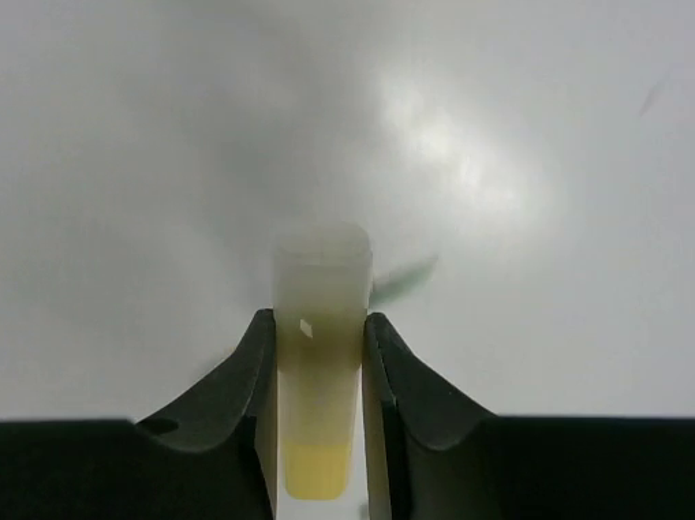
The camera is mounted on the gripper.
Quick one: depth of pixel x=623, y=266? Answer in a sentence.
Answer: The camera is 29.1 centimeters from pixel x=623, y=266.
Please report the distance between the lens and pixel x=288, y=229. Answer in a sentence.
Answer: That's 28.0 centimeters.
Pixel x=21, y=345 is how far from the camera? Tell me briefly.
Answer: Looks like 29.9 centimeters.
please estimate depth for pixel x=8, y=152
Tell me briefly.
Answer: Estimated at 26.4 centimeters.
